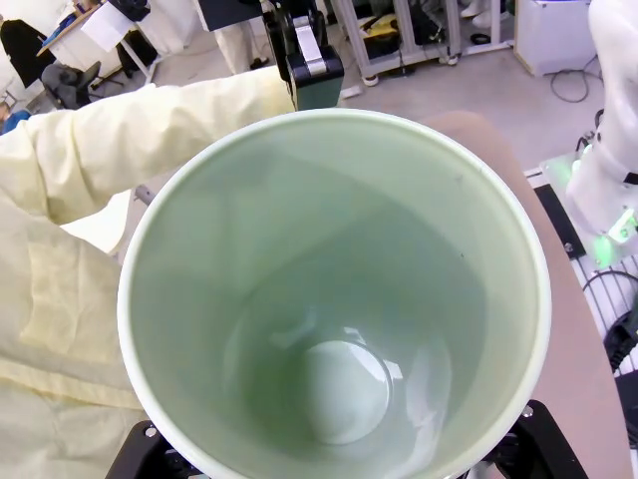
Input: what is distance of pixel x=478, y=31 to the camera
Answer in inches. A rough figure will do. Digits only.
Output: 75
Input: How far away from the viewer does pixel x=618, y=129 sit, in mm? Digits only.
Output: 353
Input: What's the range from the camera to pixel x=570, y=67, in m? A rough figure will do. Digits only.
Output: 1.55
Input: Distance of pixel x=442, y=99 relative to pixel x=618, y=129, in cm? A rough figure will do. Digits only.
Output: 154
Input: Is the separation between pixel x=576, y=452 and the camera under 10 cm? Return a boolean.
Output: false
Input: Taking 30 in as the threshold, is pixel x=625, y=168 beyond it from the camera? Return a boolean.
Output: false
